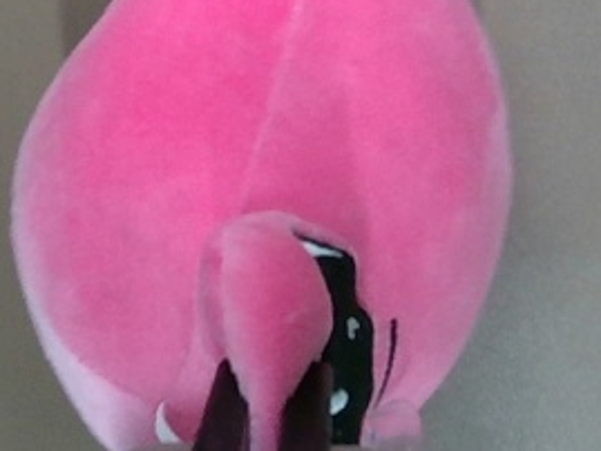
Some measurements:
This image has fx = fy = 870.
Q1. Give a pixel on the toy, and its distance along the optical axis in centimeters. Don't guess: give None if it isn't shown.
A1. (280, 137), 20.1 centimetres

